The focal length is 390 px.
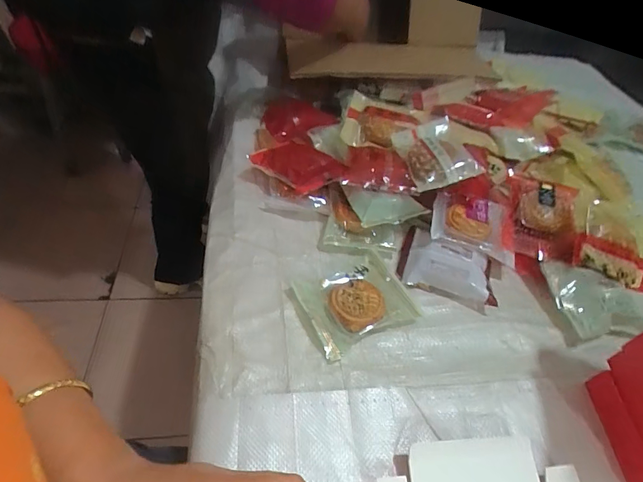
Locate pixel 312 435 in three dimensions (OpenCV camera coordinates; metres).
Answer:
(-0.009, 0.197, 0.391)

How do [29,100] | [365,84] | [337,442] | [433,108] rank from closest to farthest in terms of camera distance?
[337,442] < [433,108] < [365,84] < [29,100]

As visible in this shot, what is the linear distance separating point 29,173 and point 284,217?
1.429m

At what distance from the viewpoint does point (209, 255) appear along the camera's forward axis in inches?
21.26

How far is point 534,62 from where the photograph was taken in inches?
30.54

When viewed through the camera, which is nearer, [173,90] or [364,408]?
[364,408]

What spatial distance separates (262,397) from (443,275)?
10.75 inches

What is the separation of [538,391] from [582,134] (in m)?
0.463

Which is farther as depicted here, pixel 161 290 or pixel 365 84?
pixel 161 290

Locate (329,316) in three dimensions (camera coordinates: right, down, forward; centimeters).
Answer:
(0.9, 9.1, 46.6)

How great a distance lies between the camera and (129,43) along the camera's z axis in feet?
2.725

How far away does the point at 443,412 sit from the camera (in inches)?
16.39

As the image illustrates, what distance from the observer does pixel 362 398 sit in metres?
0.411

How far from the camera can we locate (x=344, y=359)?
445 mm

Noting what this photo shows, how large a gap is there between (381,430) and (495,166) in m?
0.393

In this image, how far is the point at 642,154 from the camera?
0.742 m

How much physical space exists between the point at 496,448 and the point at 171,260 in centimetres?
113.0

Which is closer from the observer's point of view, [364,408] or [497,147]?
[364,408]

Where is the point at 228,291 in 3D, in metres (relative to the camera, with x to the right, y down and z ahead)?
(-0.120, 0.065, 0.498)

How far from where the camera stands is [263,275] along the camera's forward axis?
0.519 m

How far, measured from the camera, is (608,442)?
0.408m

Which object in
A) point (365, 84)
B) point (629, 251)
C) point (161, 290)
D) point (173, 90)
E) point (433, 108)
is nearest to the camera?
point (629, 251)

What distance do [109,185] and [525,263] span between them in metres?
1.488
